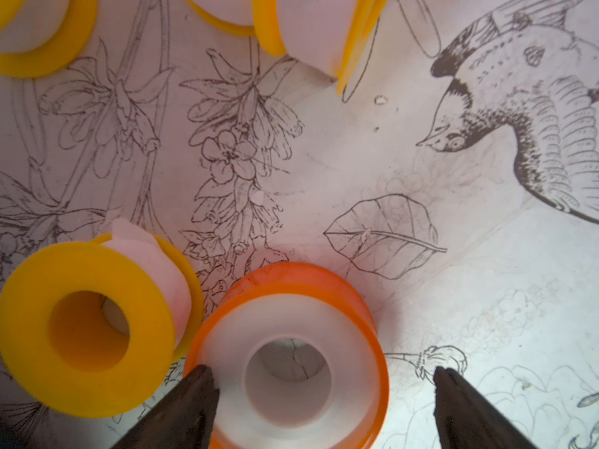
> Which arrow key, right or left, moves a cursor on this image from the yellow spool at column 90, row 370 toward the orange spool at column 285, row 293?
right
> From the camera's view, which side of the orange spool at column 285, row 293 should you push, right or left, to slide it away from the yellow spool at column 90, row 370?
left
